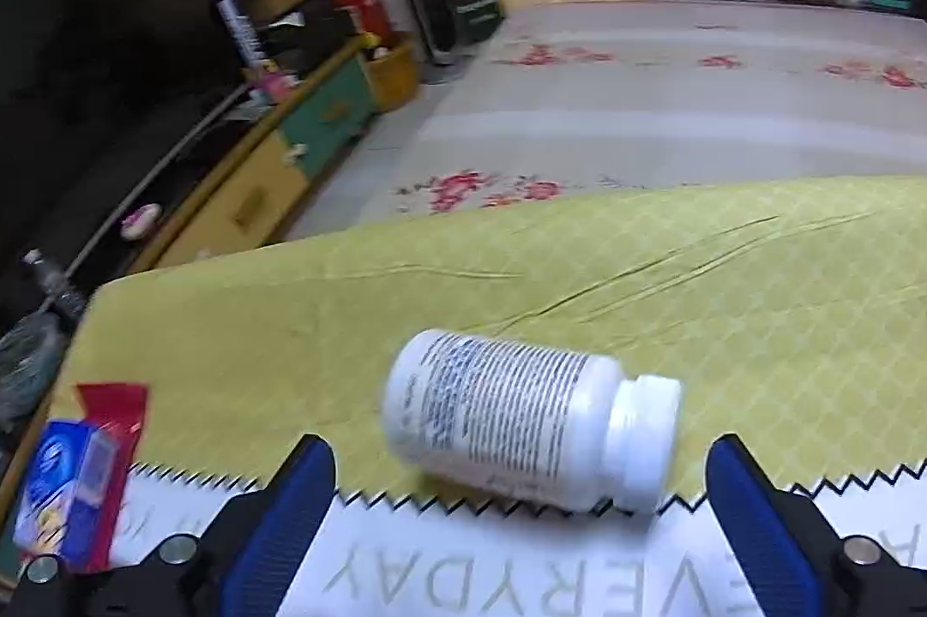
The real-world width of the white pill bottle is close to 2 inches.
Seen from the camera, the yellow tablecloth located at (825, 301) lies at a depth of 7 inches.
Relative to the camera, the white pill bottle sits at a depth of 6 inches.
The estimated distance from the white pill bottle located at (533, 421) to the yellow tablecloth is 5 inches.
